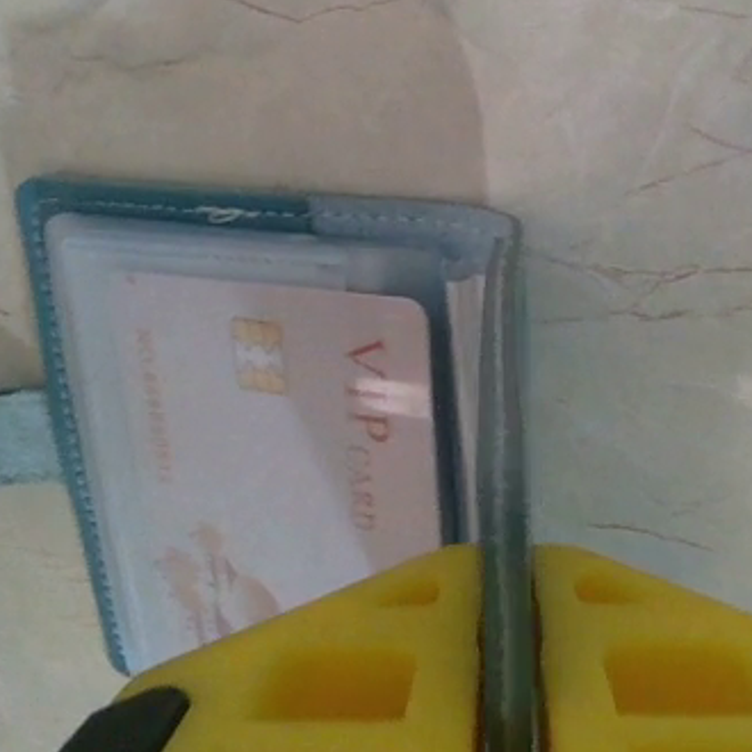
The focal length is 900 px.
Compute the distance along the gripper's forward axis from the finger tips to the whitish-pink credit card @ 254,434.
1.5 inches forward.

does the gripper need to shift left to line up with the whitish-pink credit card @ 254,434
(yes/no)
Yes

